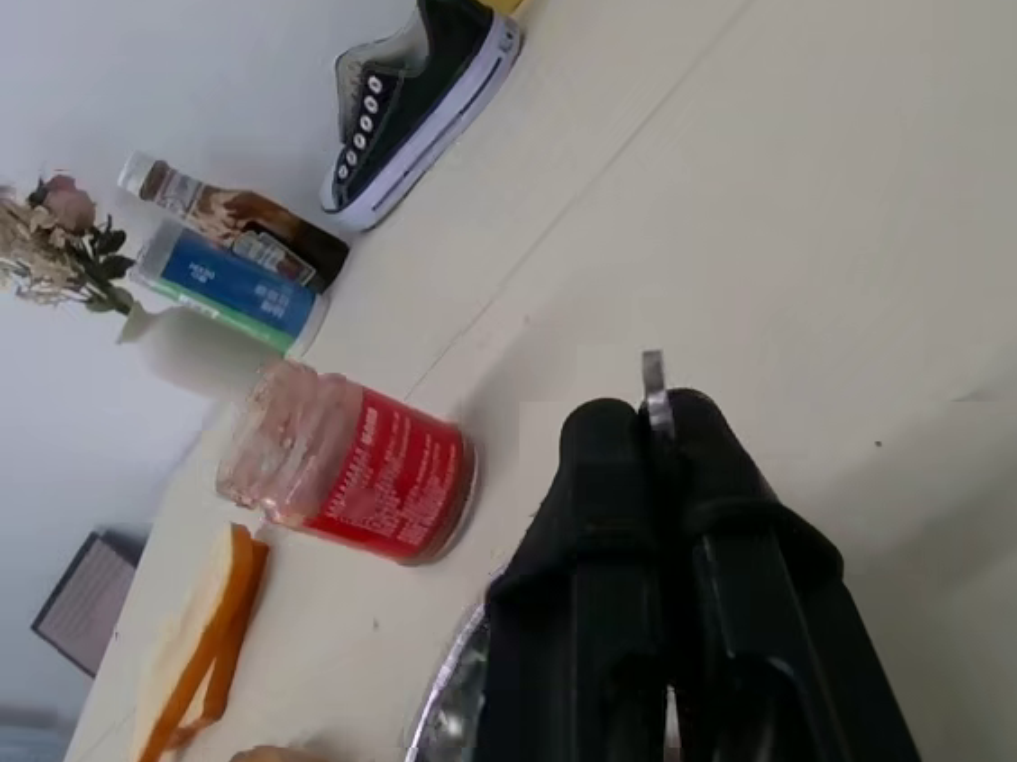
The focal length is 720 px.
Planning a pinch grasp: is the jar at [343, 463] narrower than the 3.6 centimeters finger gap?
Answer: no
